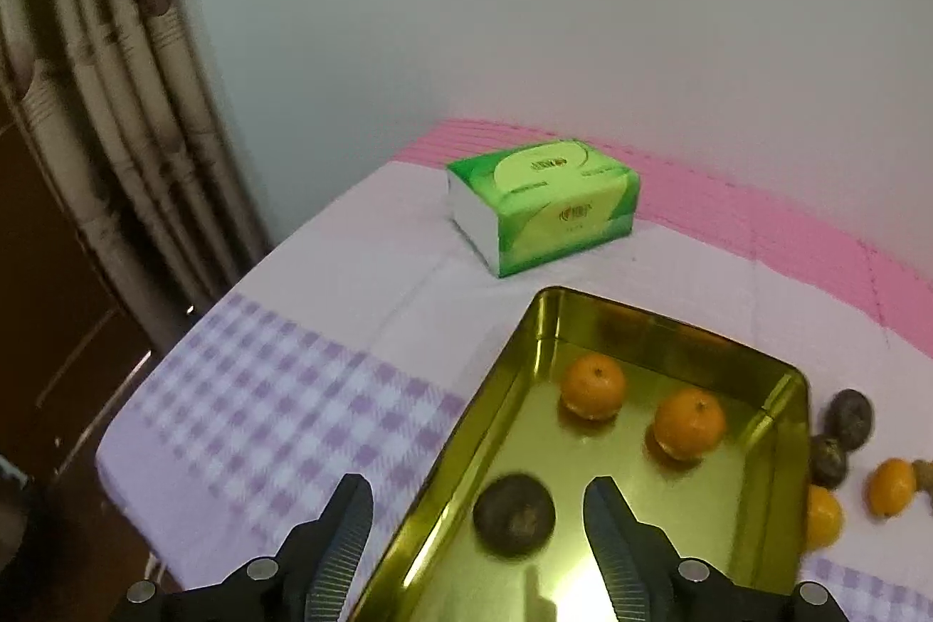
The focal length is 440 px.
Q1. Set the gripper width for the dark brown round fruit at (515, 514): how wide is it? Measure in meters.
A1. Best guess: 0.039m.

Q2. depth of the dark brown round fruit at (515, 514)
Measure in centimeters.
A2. About 19.5cm.

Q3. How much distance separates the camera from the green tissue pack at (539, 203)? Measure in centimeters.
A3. Around 29.3cm.

